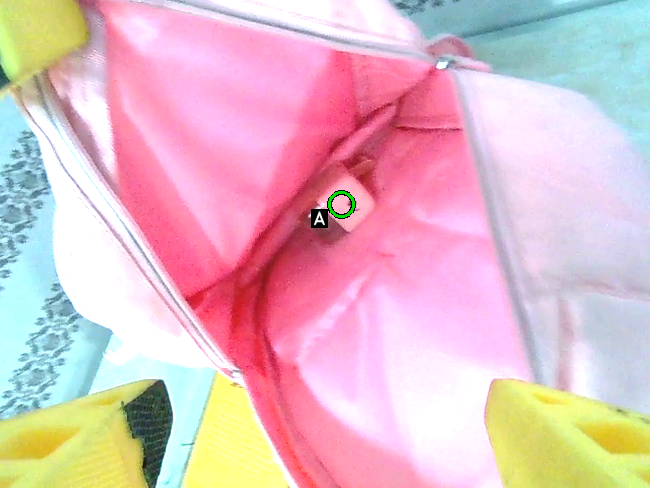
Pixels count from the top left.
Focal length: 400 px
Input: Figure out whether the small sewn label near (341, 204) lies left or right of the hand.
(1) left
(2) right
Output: 2
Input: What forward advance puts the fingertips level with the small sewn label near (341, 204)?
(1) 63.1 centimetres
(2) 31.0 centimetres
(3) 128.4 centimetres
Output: 2
